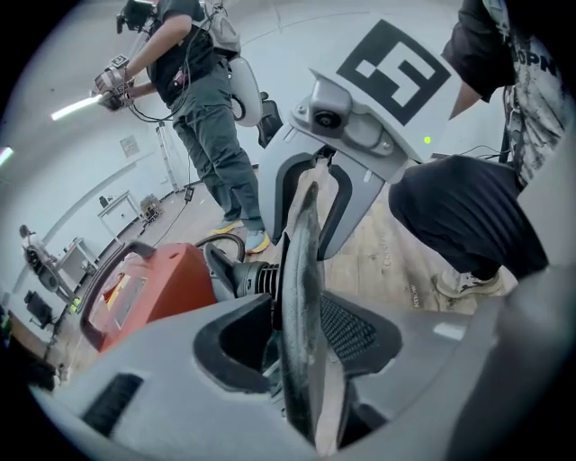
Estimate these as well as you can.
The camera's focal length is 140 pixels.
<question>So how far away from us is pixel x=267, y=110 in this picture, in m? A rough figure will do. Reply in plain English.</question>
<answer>The camera is separated from pixel x=267, y=110 by 1.54 metres.</answer>
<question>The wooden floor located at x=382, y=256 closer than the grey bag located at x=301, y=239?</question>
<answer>no</answer>
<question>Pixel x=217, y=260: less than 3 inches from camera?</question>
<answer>no</answer>
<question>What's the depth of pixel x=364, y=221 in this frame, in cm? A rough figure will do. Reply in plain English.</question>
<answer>The range from the camera to pixel x=364, y=221 is 74 centimetres.</answer>
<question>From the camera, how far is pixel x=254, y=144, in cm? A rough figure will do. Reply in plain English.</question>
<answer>The depth of pixel x=254, y=144 is 222 centimetres.</answer>
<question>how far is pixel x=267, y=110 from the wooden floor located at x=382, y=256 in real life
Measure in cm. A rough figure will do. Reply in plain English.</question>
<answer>Measured in 3D, the distance from the wooden floor located at x=382, y=256 to pixel x=267, y=110 is 219 centimetres.</answer>
